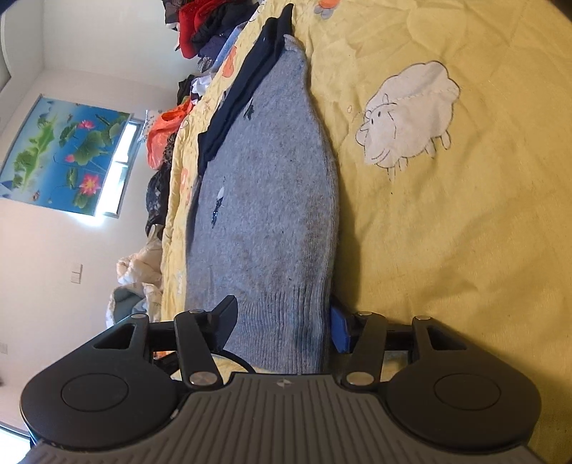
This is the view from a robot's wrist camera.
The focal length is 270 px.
Figure out the depth difference between pixel 232,36 and the closer pixel 328,169
Use metres. Roughly is fine.
Answer: 0.61 m.
Could you estimate how far pixel 507,211 is from the camera? Use metres. Roughly is fine.
Answer: 0.08 m.
What depth would a depth sensor at the camera report for pixel 305,174? Use metres. Roughly is fine.
Answer: 0.20 m.
What depth does the camera see pixel 380,96 at? Use metres. Roughly is fine.
Answer: 0.14 m.
need distance pixel 507,211 to pixel 384,114
Use metres. Roughly is fine.
Answer: 0.10 m.
Not the pixel distance, the real one: how far is pixel 328,169 from pixel 305,174? Use metres. Roughly is fine.
Answer: 0.03 m.
how far away is pixel 384,114 from the camera in this shot
Use metres. Roughly is fine.
Answer: 0.14 m.
